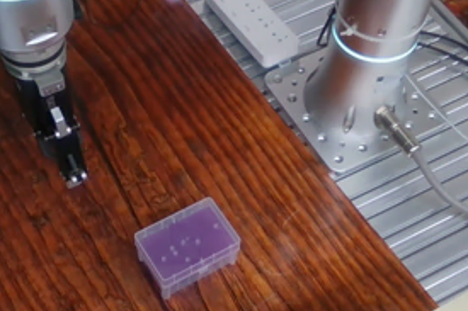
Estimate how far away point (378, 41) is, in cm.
108.0
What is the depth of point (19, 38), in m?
0.754
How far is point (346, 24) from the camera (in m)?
1.092
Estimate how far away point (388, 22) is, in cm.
104.8
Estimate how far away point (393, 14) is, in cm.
103.5
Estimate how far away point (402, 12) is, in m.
1.033
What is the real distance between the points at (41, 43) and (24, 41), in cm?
1.7
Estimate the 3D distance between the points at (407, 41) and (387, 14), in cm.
7.4
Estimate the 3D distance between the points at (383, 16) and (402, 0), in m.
0.034
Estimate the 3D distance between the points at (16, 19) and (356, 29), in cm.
53.0
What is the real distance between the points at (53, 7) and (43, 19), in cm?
1.5
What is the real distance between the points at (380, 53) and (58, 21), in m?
0.521
